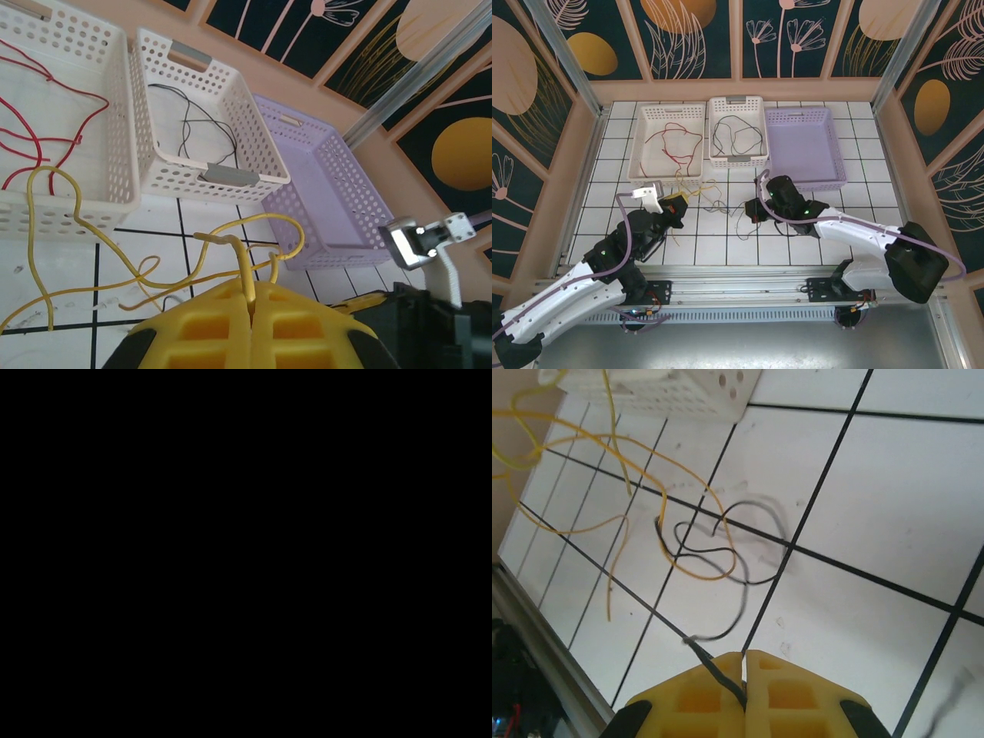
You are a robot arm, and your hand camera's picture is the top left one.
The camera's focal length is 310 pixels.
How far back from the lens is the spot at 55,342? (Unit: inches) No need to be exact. The spot at 55,342 sits about 10 in away.
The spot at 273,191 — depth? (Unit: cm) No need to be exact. The camera is 46 cm from the spot at 273,191.
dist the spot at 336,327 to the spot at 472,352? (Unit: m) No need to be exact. Somewhere around 0.21 m.
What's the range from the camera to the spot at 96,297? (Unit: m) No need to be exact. That's 0.28 m.
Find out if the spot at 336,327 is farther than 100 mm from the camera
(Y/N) N
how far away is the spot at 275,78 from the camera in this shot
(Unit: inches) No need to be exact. Roughly 29 in from the viewpoint.
